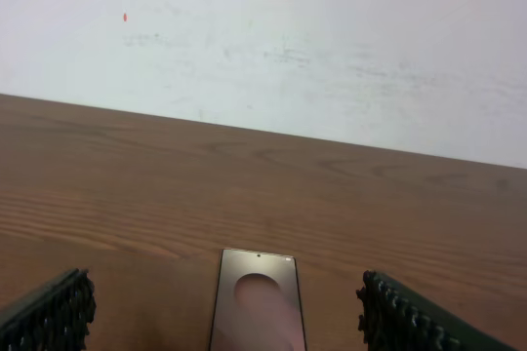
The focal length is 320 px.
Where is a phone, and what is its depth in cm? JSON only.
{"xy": [258, 311], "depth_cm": 27.6}
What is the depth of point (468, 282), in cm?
34.4
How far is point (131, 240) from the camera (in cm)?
32.6
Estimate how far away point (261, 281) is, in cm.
30.3
